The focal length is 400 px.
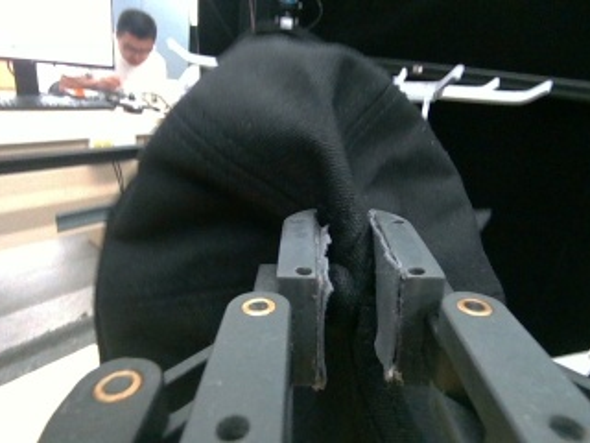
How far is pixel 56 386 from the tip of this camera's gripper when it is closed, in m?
0.521

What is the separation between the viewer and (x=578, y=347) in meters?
1.077

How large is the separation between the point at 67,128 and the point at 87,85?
1.773 ft

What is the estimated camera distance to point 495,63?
41.80 inches

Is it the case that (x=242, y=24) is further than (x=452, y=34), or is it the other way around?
(x=242, y=24)

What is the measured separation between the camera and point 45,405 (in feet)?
1.511

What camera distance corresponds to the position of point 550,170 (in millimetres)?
1034

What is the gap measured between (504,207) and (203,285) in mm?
1162

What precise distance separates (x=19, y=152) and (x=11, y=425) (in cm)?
98.7

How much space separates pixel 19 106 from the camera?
137.1cm

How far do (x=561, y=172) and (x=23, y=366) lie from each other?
156.2 centimetres

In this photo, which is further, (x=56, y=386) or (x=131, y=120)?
(x=131, y=120)

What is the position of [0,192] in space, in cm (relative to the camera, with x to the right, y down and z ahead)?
(-88.1, -8.6, 119.9)

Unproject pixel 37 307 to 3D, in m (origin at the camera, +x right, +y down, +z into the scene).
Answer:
(-0.904, 0.301, 1.406)

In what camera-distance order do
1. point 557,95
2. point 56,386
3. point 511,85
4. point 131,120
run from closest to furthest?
1. point 56,386
2. point 557,95
3. point 511,85
4. point 131,120

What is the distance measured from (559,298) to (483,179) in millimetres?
382

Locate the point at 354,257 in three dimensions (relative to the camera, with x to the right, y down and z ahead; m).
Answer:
(0.016, 0.010, 0.106)

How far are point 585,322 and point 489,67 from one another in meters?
0.737

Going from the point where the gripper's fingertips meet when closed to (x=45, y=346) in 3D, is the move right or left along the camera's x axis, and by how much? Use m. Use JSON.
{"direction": "left", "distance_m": 0.771}

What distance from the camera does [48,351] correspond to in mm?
1193

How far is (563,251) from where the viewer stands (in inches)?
41.60

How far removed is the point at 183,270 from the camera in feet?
0.446

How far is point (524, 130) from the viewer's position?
1049 millimetres

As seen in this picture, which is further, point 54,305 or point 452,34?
point 54,305

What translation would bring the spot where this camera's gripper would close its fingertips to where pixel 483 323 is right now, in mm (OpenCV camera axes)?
(19, 11, -46)

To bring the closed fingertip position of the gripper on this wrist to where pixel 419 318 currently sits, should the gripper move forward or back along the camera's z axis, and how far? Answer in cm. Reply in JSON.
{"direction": "back", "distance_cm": 3.1}

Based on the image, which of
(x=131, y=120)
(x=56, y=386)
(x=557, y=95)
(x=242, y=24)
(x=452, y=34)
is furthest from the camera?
(x=131, y=120)
